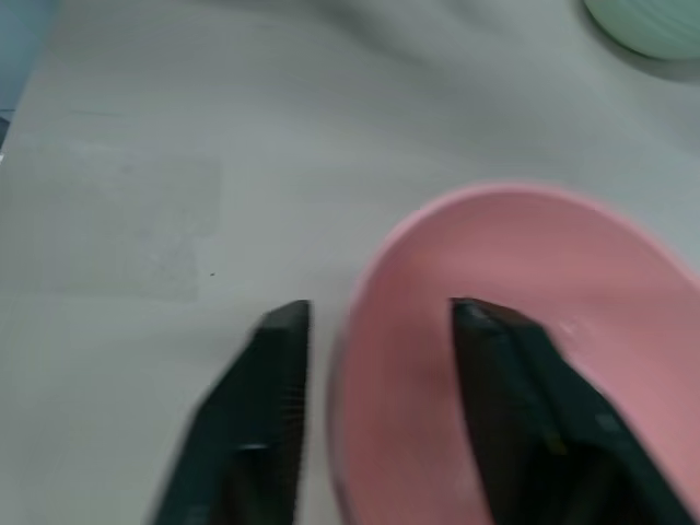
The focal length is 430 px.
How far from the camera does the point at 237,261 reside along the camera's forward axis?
16.0 centimetres

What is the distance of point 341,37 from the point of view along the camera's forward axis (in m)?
0.21

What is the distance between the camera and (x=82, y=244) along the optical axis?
14.9cm

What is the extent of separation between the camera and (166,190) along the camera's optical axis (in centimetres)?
16.4

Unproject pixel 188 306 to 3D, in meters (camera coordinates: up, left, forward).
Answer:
(-0.016, 0.054, 0.150)

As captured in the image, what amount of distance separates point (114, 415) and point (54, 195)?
0.266 feet

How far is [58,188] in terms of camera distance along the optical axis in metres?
0.15

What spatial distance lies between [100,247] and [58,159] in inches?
1.54

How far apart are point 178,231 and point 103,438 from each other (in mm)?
72

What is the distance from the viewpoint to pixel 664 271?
0.13 m

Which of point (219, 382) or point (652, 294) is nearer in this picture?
point (219, 382)

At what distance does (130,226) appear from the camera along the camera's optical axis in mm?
156

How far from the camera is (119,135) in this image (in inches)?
6.58

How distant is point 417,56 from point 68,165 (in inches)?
6.61

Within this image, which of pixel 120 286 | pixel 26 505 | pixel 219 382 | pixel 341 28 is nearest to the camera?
pixel 219 382

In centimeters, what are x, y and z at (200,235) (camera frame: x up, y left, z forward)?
(1.0, 5.3, 16.1)

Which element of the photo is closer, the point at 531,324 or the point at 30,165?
the point at 531,324

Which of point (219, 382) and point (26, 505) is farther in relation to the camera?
point (26, 505)

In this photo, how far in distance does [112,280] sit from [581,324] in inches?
6.14

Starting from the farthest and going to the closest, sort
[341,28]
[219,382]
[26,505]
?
[341,28] > [26,505] > [219,382]

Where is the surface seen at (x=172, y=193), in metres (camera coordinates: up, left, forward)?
(0.026, 0.065, 0.164)

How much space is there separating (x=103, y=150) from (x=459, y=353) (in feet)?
0.49

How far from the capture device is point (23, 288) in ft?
0.45
